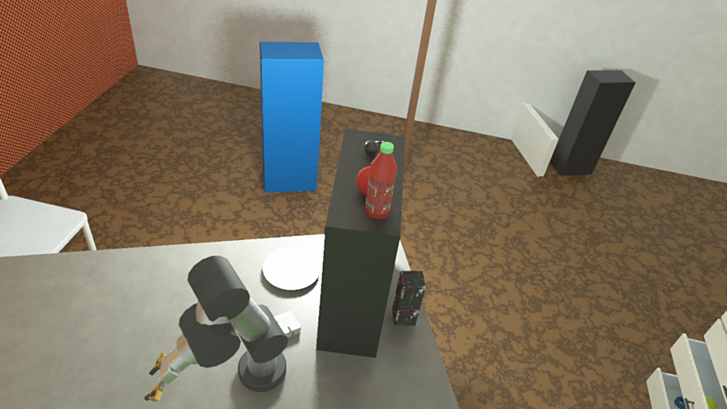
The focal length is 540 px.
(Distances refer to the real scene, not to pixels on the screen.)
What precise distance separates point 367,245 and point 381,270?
0.322ft

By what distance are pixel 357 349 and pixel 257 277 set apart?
46.1cm

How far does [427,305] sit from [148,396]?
1.729 metres

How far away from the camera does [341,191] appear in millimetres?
1448

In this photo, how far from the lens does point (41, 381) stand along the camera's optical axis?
1519 millimetres

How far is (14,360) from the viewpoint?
1.559 m

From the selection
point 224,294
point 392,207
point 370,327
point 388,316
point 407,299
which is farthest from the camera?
point 388,316

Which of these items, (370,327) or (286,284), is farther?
(286,284)

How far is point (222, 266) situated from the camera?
1265 mm

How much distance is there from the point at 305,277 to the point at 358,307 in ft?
1.365

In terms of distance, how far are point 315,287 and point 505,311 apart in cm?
134.5

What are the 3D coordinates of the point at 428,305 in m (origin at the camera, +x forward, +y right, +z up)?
(2.801, 0.337, -0.528)

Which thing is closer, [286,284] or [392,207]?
[392,207]

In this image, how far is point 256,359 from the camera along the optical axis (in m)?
1.448

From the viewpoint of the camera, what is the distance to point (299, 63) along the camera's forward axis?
281.6cm

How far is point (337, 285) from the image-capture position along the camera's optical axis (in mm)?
1478

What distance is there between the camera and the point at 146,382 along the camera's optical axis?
1549 millimetres

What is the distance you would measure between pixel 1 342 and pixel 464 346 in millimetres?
1907

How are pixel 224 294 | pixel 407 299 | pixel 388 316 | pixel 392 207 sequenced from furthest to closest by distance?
pixel 388 316 → pixel 407 299 → pixel 392 207 → pixel 224 294

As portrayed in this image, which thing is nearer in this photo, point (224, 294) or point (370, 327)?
point (224, 294)

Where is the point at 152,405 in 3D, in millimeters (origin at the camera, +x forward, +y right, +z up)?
(1500, -590, -562)

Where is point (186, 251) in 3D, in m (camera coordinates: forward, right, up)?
(1.942, -0.643, -0.172)

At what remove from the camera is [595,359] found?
264.9cm
